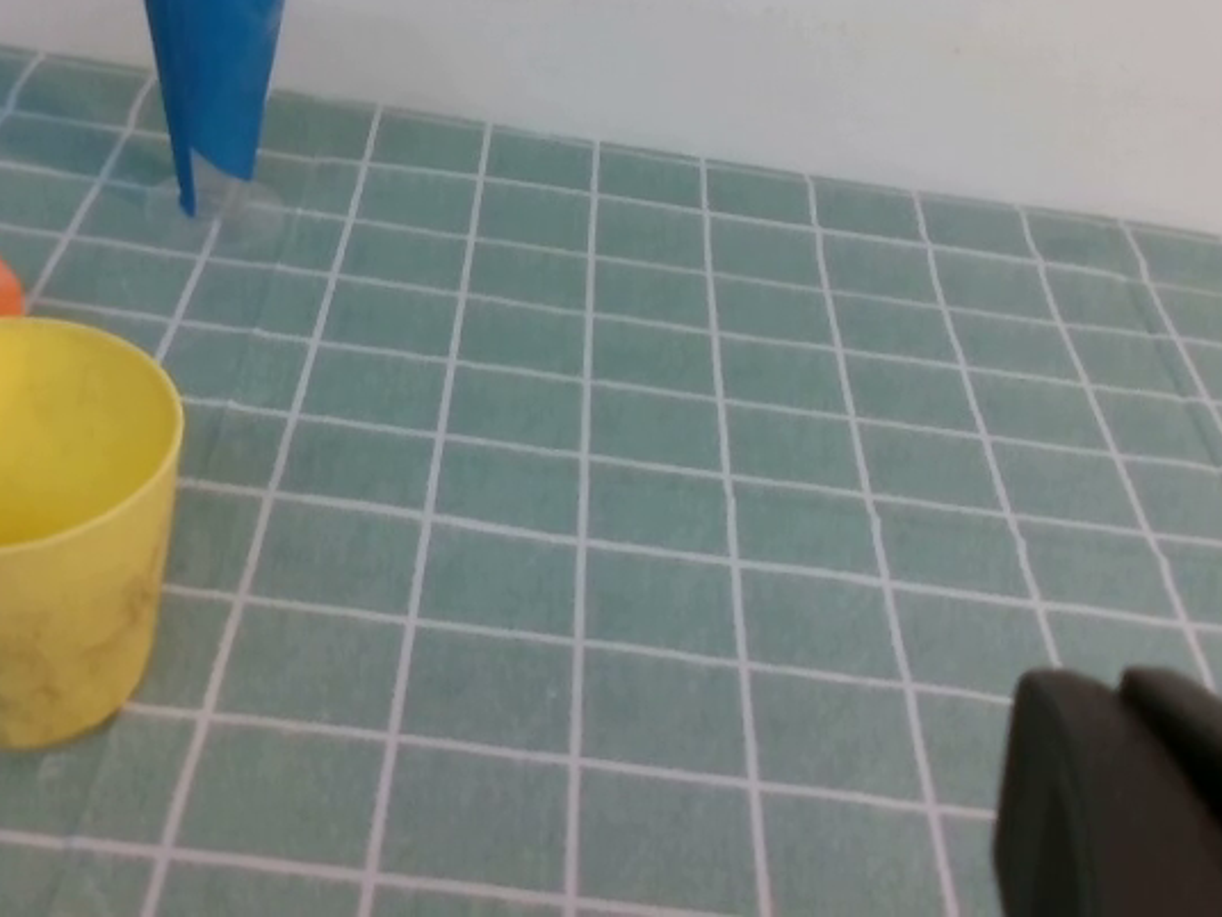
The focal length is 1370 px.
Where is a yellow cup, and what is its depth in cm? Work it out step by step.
Pixel: (5, 521)
Opposite edges: (9, 313), (9, 749)
Span in pixels = 749 - 313 = 436 px
Physical span ≈ 9.3 cm
Depth = focal length × physical span / span in pixels = 1370 × 9.3 / 436 = 29.2 cm
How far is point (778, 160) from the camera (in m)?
0.537
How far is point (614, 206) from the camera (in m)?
0.500
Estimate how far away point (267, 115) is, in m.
0.503
